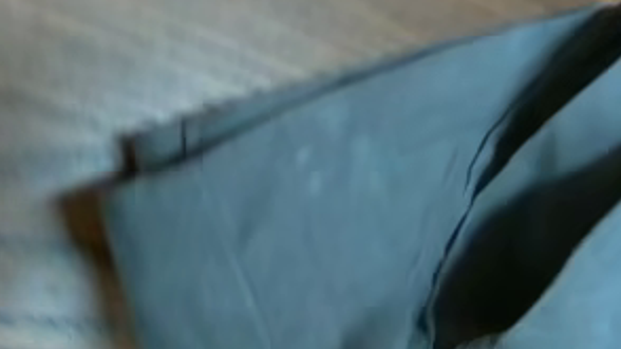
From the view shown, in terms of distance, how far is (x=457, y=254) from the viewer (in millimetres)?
181

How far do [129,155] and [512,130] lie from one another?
104 mm

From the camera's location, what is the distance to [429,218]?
0.588ft

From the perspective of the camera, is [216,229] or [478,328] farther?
[478,328]

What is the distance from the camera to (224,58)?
16.1 centimetres

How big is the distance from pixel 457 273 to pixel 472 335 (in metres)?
0.016

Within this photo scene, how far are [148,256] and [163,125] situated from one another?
29mm

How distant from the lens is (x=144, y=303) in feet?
0.484

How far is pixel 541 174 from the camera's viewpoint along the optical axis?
0.614 feet

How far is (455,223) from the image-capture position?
182mm

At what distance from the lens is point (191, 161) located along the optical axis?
15.4 cm

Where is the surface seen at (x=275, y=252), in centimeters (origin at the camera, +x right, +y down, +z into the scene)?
(-0.8, 1.8, 16.0)

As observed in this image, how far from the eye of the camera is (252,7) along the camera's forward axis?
0.544ft

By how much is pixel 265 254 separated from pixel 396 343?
4.0 centimetres

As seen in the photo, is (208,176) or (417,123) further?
(417,123)

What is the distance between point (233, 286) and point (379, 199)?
4.3 cm

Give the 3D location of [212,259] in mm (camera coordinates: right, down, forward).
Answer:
(-22, 19, 154)

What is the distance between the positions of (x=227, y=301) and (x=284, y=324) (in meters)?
0.015

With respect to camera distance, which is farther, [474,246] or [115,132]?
[474,246]

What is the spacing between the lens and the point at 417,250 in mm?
177

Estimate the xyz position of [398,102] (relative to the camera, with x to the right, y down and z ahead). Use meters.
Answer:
(0.022, -0.019, 0.178)
